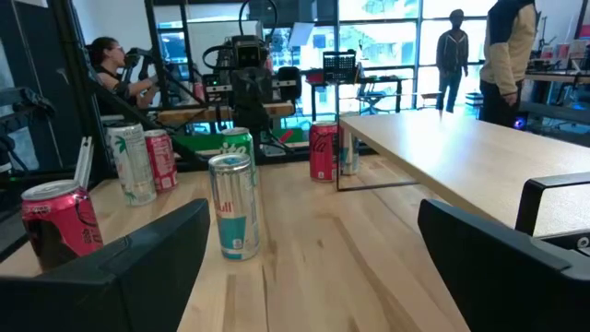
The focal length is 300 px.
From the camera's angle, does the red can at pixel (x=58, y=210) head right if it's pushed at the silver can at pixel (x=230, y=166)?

yes

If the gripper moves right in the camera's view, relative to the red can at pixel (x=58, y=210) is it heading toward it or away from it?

away from it

